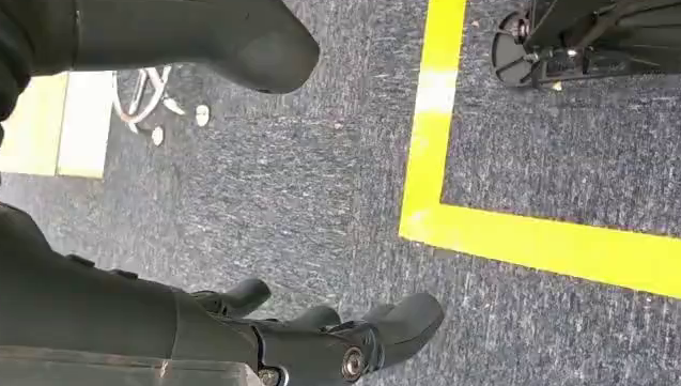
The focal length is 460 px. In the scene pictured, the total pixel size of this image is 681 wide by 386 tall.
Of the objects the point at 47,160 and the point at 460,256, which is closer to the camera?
the point at 460,256

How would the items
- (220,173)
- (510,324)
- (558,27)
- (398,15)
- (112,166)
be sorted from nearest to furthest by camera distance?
(558,27) → (510,324) → (398,15) → (220,173) → (112,166)

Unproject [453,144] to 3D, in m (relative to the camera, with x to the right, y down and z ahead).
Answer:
(0.159, -0.068, 0.662)

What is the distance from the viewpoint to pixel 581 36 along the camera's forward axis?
0.485 meters

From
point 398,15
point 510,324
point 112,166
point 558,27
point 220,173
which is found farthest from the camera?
point 112,166

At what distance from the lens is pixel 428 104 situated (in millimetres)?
693

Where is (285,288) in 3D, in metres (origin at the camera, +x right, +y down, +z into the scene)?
(-0.103, 0.177, 0.858)

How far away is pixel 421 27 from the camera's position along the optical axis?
710 millimetres

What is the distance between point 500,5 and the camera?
2.076 feet

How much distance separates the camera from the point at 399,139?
72.2cm

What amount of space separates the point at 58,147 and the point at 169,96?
550mm

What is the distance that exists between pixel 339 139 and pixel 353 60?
0.137 meters

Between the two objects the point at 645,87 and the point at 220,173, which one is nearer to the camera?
the point at 645,87

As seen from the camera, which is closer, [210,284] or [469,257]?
[469,257]

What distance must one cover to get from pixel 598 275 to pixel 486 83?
0.278 metres

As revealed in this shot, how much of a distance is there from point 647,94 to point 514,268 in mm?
247

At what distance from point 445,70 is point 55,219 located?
157.2 cm

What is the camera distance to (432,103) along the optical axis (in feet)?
2.258

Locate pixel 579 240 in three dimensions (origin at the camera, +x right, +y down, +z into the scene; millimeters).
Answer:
(279, 55, 551)

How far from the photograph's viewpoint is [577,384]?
1.779 ft

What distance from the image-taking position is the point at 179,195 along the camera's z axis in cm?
111.8

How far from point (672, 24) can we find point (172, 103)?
1.006 meters

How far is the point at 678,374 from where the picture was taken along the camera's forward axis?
486 millimetres
